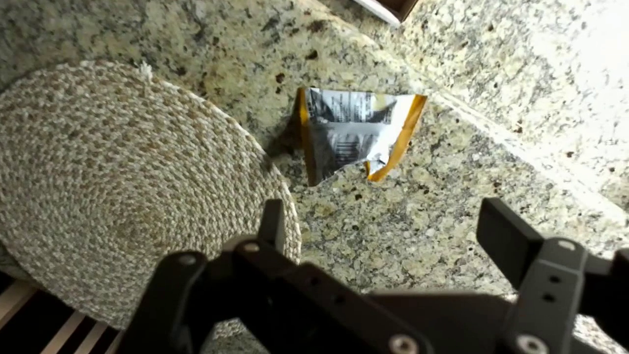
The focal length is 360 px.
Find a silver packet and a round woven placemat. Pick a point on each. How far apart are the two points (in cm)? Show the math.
Silver packet: pixel (344, 130), depth ≈ 30.8 cm
Round woven placemat: pixel (123, 172), depth ≈ 38.4 cm
Gap across the image ≈ 23.3 cm
Depth gap = 38.4 − 30.8 = 7.6 cm
Straight-line distance = √(gap across the image² + depth gap²) = √(23.3² + 7.6²) = 24.5 cm
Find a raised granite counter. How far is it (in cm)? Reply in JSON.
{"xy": [408, 230], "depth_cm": 38.4}
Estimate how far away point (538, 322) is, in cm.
7.7
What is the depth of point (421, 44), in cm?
41.0
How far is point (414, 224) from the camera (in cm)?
37.9
